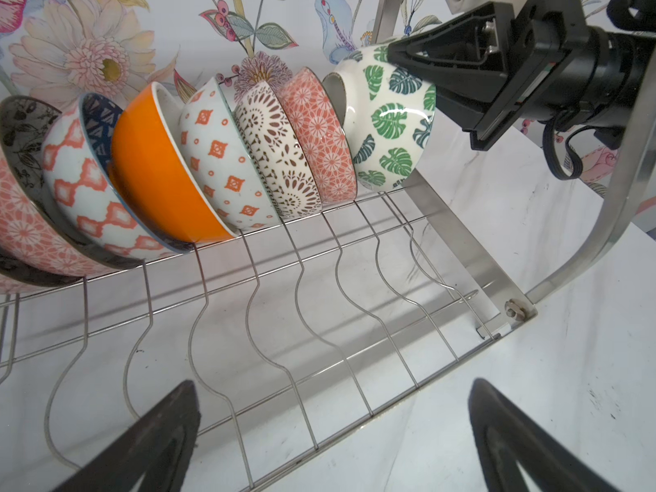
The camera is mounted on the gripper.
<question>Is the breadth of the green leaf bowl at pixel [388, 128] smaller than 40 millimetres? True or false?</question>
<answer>false</answer>
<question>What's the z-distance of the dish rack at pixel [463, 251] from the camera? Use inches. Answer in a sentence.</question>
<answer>From the viewpoint of this photo, the dish rack at pixel [463, 251] is 10 inches away.</answer>
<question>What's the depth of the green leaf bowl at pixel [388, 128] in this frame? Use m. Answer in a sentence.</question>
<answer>Measured from the camera, the green leaf bowl at pixel [388, 128] is 0.20 metres away.</answer>
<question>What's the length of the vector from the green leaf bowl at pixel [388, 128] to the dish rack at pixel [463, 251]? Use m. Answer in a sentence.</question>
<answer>Measured in 3D, the distance from the green leaf bowl at pixel [388, 128] to the dish rack at pixel [463, 251] is 0.12 metres.</answer>
